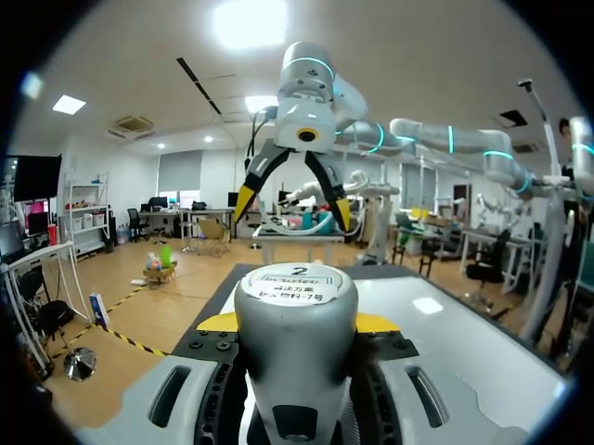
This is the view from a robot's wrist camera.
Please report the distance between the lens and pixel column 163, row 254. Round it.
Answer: Approx. 207 cm.
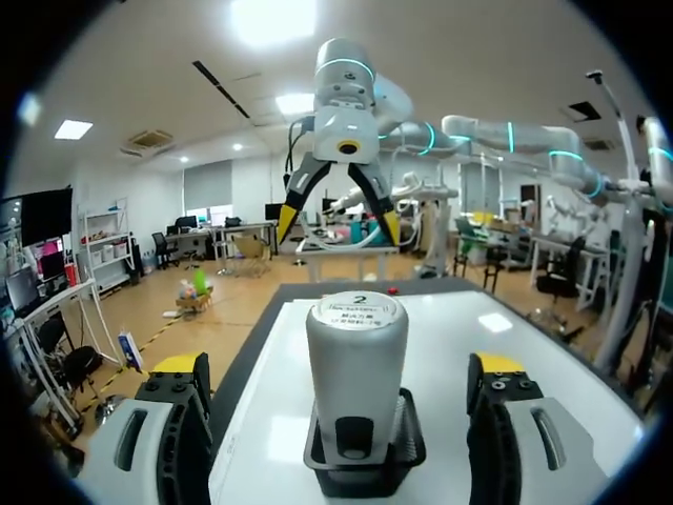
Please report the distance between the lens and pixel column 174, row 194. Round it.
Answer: Approx. 437 cm.
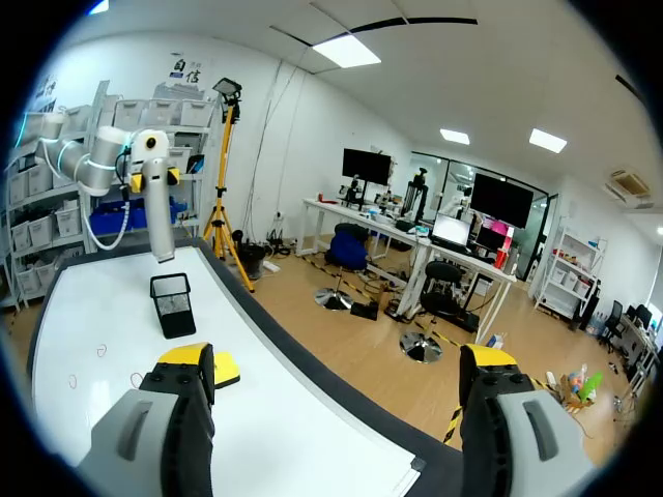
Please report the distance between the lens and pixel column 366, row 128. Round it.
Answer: Approx. 375 cm.
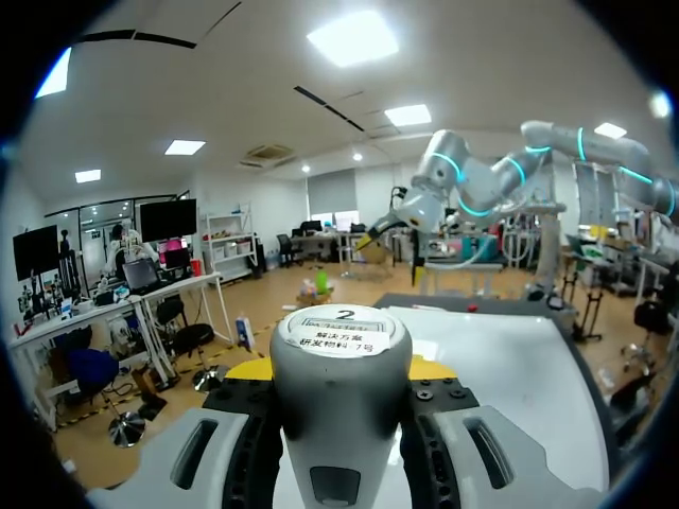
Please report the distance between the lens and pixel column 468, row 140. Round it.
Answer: Approx. 329 cm.
